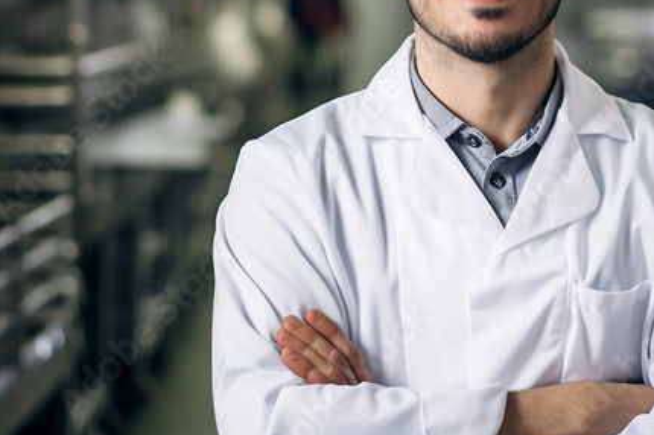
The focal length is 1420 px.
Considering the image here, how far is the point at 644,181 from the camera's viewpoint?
1.45 meters

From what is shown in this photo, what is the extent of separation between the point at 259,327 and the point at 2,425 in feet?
5.04

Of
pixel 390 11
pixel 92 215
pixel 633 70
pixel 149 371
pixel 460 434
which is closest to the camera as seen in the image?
pixel 460 434

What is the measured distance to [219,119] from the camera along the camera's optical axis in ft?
24.6

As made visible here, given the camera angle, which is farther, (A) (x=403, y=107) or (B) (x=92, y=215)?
(B) (x=92, y=215)

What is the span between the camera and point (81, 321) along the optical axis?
4526 millimetres

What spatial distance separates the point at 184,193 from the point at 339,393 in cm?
529

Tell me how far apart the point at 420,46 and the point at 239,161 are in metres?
0.23

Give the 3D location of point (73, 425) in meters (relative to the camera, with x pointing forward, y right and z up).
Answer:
(3.94, -0.70, -0.58)

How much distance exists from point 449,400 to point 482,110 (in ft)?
1.10

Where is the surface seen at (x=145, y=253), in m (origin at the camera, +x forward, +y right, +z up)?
(5.64, -0.72, -0.14)

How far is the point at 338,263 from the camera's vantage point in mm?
1440

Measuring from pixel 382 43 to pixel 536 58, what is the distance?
1300 cm

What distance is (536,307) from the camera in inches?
55.2

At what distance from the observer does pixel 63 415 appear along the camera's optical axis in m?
3.68

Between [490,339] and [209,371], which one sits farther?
[209,371]

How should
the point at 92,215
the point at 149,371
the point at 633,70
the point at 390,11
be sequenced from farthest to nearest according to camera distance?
the point at 390,11 > the point at 633,70 > the point at 149,371 > the point at 92,215

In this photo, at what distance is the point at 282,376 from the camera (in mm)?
1362

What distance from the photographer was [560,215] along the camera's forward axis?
1.41 meters

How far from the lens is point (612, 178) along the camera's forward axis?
145cm

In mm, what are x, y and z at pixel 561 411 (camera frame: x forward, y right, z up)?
(1362, 219, -180)

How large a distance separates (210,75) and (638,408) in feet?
24.5
